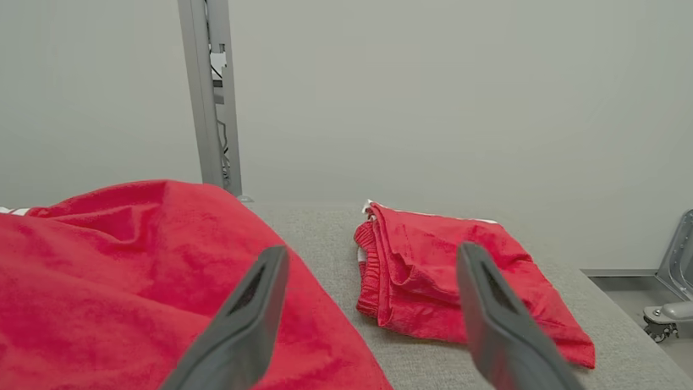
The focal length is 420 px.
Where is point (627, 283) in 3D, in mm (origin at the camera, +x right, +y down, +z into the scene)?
(683, 216, 968)

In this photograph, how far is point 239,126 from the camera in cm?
73.6

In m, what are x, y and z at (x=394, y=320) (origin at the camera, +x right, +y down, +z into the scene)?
(0.031, 0.081, 0.263)

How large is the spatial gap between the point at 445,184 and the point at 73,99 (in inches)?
25.58

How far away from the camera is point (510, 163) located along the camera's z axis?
0.803 metres

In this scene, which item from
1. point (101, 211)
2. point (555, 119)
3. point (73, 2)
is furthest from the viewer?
point (555, 119)

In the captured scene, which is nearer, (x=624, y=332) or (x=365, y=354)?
(x=365, y=354)

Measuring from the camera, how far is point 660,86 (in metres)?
0.760

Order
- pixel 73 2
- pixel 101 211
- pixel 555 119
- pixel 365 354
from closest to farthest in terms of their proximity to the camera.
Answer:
pixel 365 354
pixel 101 211
pixel 73 2
pixel 555 119

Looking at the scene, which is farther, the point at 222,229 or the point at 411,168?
the point at 411,168

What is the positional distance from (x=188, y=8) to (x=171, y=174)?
27.2cm

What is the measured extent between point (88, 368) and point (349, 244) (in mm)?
226

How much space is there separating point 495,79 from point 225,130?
479mm

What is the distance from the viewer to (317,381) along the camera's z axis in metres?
0.222

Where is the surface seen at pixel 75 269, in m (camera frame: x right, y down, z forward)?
(-0.188, 0.052, 0.294)

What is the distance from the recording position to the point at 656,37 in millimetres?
723

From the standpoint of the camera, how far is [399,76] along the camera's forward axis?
721 millimetres

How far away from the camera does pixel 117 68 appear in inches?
26.40

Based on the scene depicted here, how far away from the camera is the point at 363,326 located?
28.5 centimetres

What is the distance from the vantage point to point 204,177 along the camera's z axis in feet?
2.498

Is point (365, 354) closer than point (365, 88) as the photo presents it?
Yes

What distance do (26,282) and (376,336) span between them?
0.221 meters

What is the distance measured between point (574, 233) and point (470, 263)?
36.34 inches
